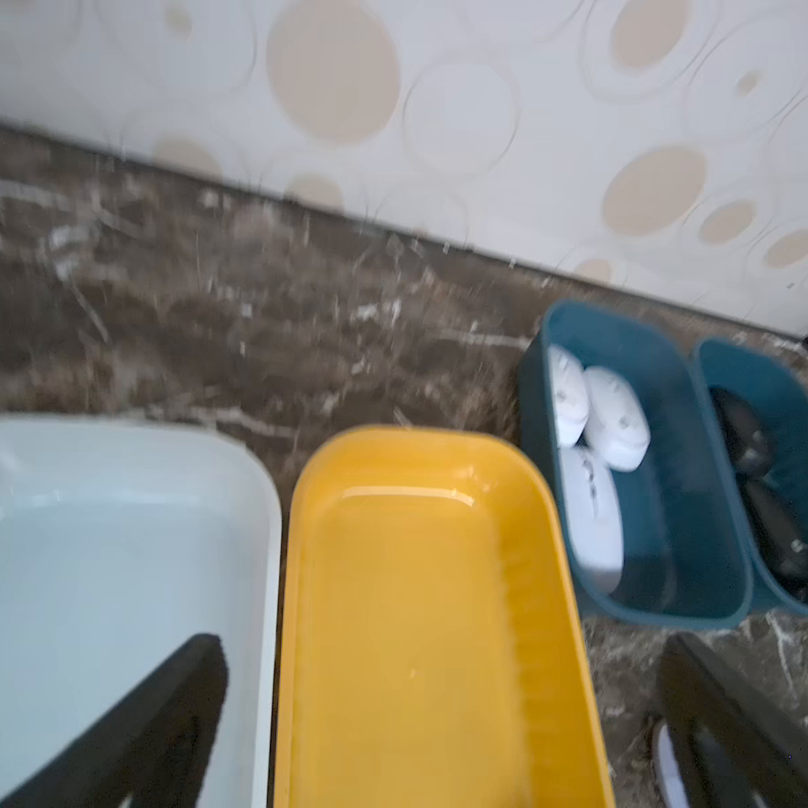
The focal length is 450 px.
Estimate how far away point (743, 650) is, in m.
0.380
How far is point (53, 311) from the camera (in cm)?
29.7
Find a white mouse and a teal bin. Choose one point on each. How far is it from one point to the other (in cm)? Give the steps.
White mouse: pixel (617, 435), depth ≈ 39.2 cm
Teal bin: pixel (685, 576), depth ≈ 37.1 cm
Offset across the image ≈ 11.7 cm
Depth offset = 39.2 - 37.1 = 2.1 cm
Distance = √(offset across the image² + depth offset²) = √(11.7² + 2.1²) = 11.9 cm
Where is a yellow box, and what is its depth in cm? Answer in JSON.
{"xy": [438, 688], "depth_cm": 28.1}
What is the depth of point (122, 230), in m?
0.341
